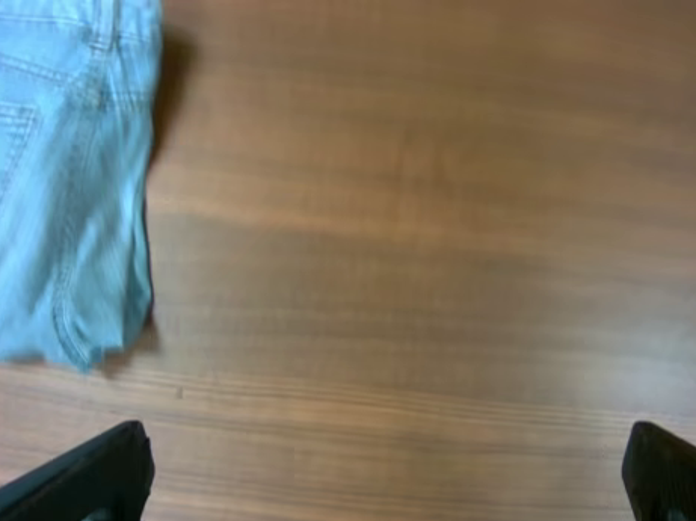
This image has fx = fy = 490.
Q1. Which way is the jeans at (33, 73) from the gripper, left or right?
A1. Going by the photo, left.

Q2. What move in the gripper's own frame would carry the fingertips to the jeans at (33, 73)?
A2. Shift 24.5 cm to the left, 4.9 cm up and 28.6 cm forward.

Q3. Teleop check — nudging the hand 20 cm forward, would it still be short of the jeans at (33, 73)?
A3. Yes

